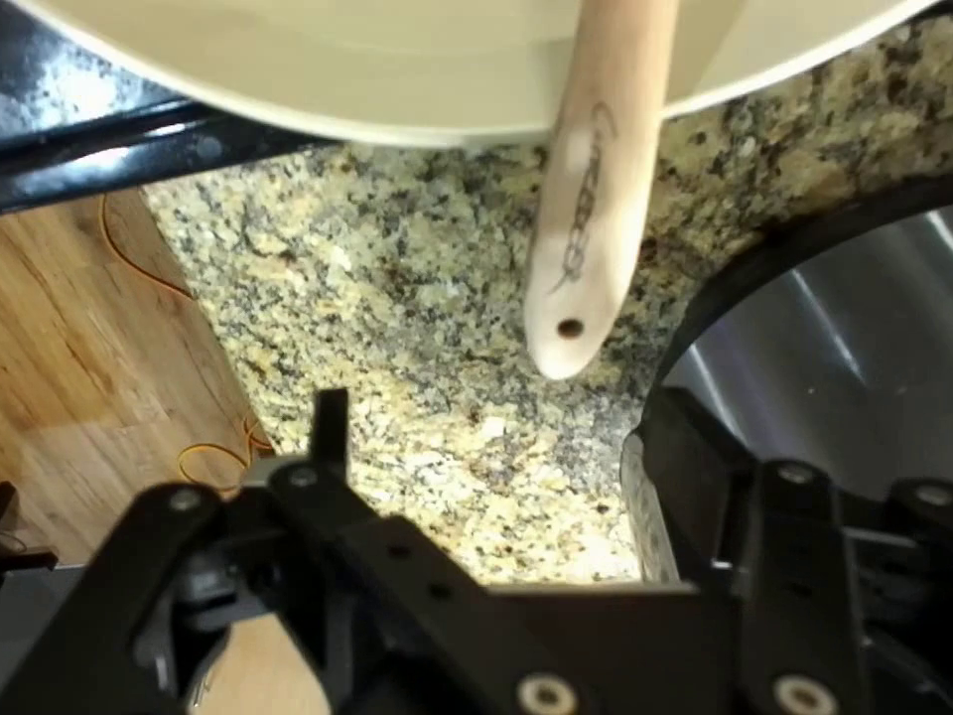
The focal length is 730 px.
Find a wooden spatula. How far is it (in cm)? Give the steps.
Pixel: (594, 195)
Edges: (545, 176), (649, 196)
Span in the image = √((649 − 545)² + (196 − 176)²) = 106 px
Real span ≈ 2.1 cm
Distance from the camera = focal length × real span / span in the image = 730 × 2.1 / 106 = 14.5 cm
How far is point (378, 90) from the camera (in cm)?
17.1
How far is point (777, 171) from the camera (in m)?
0.29
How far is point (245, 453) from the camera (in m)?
1.85
